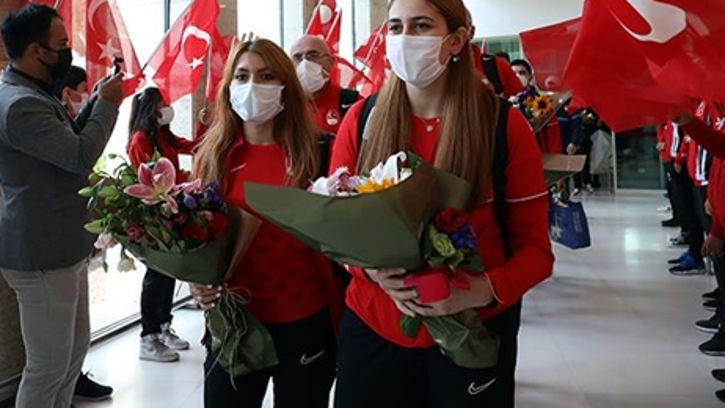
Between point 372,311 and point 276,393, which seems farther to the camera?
point 276,393

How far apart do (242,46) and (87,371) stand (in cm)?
271

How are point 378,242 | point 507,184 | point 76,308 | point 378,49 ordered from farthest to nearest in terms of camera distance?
point 378,49 → point 76,308 → point 507,184 → point 378,242

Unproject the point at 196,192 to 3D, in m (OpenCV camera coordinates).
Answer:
(-0.43, -0.03, 1.68)

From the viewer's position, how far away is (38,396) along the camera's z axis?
2.45 meters

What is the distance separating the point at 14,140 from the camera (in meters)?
2.23

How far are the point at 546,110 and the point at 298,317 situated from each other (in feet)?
8.72

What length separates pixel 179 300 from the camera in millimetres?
5565

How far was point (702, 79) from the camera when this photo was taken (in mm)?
1262

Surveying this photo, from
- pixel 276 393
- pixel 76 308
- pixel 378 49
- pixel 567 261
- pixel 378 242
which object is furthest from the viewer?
pixel 567 261

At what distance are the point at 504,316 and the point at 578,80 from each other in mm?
597

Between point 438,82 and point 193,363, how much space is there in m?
3.16

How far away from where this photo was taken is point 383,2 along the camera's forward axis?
35.8ft

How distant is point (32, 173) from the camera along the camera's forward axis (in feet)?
7.72

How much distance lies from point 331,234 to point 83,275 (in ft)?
6.07

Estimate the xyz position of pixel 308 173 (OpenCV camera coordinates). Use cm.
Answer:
(-16, -10, 194)

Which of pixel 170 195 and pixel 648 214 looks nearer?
pixel 170 195

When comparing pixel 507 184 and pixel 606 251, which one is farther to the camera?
pixel 606 251

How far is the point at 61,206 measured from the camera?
7.93ft

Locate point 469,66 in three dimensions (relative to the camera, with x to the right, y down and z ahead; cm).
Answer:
(27, -35, 162)

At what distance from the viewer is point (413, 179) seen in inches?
49.6

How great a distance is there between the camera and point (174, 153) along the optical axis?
377cm

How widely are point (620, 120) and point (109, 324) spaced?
168 inches
